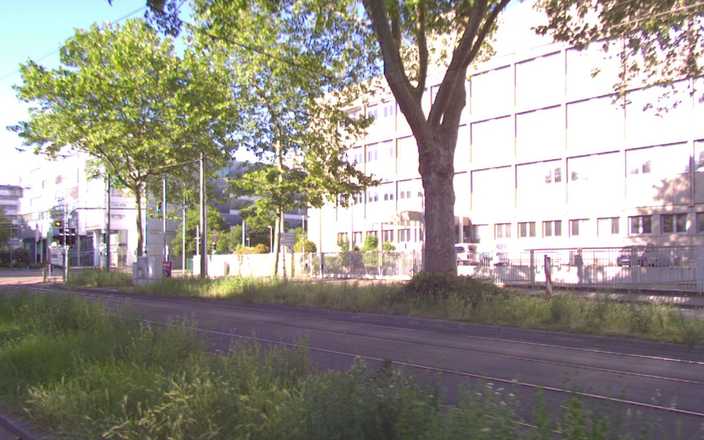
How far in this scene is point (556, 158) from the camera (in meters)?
46.2

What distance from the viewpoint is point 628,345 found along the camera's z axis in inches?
351

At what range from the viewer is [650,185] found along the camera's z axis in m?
41.0

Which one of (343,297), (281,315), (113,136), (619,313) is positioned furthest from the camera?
(113,136)

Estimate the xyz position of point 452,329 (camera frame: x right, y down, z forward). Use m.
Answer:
(2.17, 2.32, 11.26)

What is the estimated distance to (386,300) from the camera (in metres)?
13.9

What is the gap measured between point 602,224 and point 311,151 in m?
32.0

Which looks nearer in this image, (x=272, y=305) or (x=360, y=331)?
(x=360, y=331)

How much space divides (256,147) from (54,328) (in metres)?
18.1

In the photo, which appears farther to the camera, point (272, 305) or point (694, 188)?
point (694, 188)

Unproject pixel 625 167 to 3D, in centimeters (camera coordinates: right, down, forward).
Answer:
(2203, -403, 4239)

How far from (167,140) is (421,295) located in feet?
57.8

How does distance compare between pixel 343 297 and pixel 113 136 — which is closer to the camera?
pixel 343 297

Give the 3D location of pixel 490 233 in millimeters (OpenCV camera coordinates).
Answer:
(13291, 1248, 50055)

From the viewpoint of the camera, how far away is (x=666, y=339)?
8.65 metres

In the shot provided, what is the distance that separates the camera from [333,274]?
146 ft

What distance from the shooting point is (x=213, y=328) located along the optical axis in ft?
39.5

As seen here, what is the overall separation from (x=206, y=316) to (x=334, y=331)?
5265mm

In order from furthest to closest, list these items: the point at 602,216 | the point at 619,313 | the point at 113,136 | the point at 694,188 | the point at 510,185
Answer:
1. the point at 510,185
2. the point at 602,216
3. the point at 694,188
4. the point at 113,136
5. the point at 619,313

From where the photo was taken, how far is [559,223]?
55.4 meters

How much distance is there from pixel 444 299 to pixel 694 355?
19.5 feet

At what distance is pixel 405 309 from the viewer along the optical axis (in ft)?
42.7

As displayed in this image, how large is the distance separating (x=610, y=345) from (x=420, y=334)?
357cm
